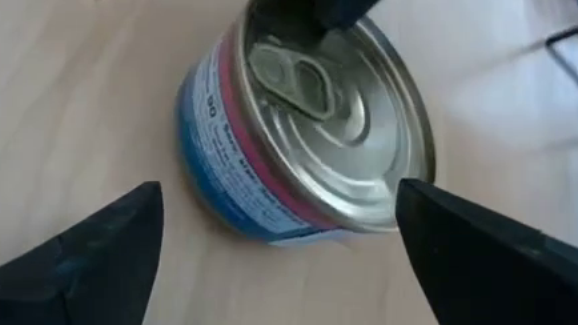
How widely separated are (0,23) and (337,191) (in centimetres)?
10.8

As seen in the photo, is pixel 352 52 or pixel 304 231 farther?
pixel 352 52

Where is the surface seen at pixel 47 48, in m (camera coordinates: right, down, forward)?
(-0.073, -0.034, 0.121)

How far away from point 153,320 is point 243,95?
7.1 centimetres

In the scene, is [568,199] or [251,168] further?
[568,199]

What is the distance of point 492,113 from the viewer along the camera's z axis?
33.4 centimetres

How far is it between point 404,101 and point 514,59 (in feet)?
0.944

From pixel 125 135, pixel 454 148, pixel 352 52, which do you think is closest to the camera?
pixel 125 135

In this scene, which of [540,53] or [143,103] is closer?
[143,103]

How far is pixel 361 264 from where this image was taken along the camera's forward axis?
0.195 m

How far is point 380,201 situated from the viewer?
0.138 metres

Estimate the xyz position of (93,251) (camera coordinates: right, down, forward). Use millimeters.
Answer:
(-32, 14, 68)

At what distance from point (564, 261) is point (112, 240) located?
2.80 inches

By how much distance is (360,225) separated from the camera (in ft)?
0.417

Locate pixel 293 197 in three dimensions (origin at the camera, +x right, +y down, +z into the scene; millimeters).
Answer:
(1, 9, 119)

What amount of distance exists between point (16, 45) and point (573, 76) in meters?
0.556

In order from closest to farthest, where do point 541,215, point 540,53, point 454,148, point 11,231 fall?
1. point 11,231
2. point 454,148
3. point 541,215
4. point 540,53

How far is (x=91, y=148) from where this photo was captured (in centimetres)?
12.4

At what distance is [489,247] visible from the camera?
7.8 centimetres

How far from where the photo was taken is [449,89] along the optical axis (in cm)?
29.5

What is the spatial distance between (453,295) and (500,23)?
1.231 feet

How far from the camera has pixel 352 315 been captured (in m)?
0.184

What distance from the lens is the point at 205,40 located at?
16.4 centimetres
